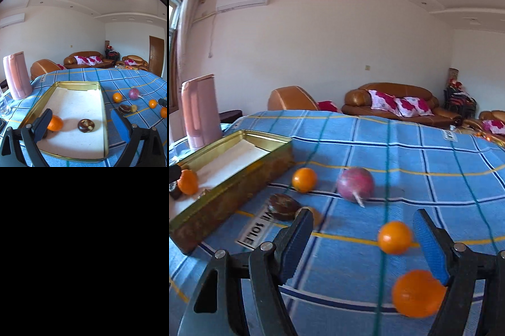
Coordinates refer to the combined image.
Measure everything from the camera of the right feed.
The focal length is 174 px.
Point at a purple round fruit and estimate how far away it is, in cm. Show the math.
Location: (355, 187)
Opposite edges: (339, 177), (373, 191)
Apparent size = sqrt((373 - 339)^2 + (191 - 177)^2) = 37 px
Actual size ≈ 5.0 cm
Depth = focal length * actual size / apparent size = 174 * 5.0 / 37 = 23.5 cm
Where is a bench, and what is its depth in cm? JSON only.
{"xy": [473, 169], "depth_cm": 30.7}
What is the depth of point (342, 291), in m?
0.128
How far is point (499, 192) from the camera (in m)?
0.236
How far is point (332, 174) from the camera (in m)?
0.302
